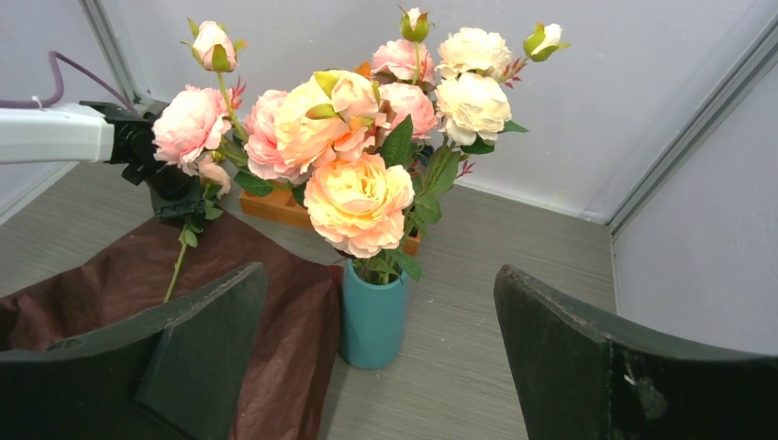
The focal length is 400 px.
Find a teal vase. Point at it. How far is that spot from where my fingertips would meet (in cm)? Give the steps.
Where the fingertips would meet: at (375, 273), depth ~ 14.9 cm
Teal vase: at (373, 302), depth ~ 46.8 cm
Forward = object depth - fingertip depth = 46.8 - 14.9 = 31.9 cm
Right of the fingertips ~ -0.9 cm
Down from the fingertips ~ 7.4 cm
Total distance = sqrt(forward**2 + right**2 + down**2) = sqrt(31.9**2 + (-0.9)**2 + 7.4**2) = 32.8 cm
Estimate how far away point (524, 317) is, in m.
0.118
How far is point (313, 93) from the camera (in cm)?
23.3
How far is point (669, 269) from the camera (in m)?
0.635
